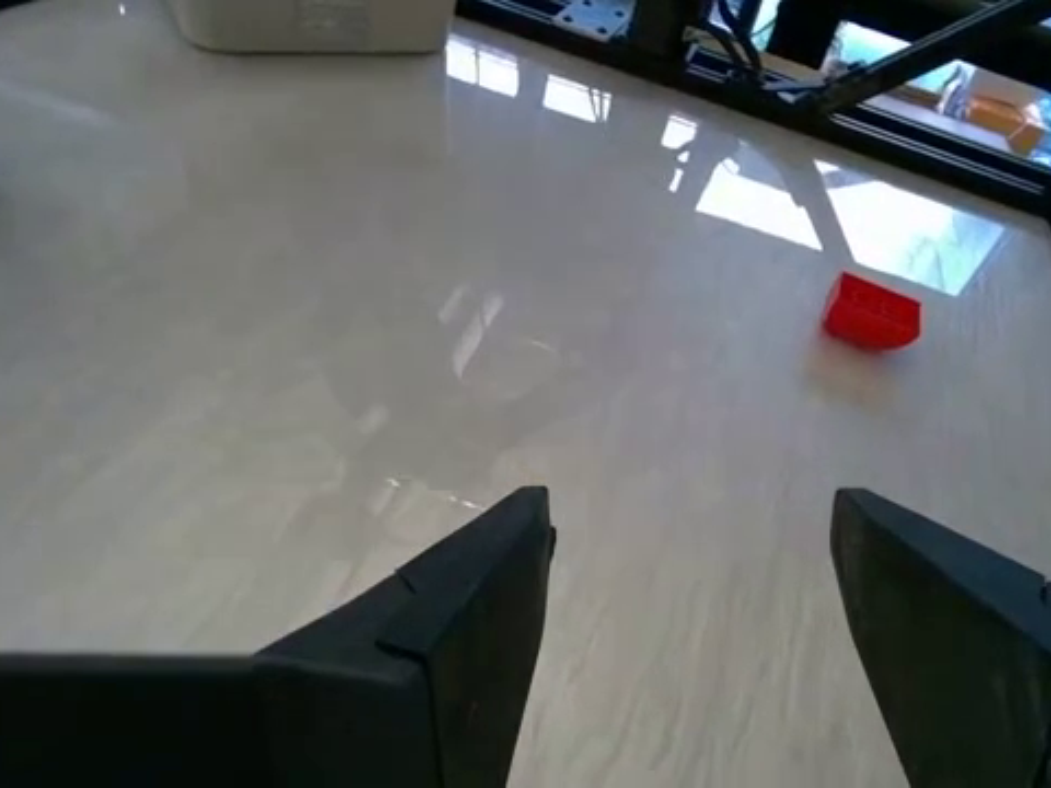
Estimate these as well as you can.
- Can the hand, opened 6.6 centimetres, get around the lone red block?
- yes
